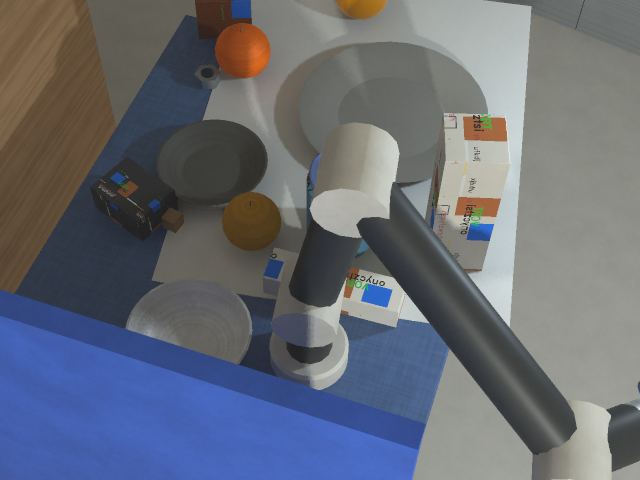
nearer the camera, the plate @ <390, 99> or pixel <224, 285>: pixel <224, 285>
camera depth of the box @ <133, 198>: 1.243 m
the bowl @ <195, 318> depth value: 1.191 m
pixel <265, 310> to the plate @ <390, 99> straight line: 0.385 m
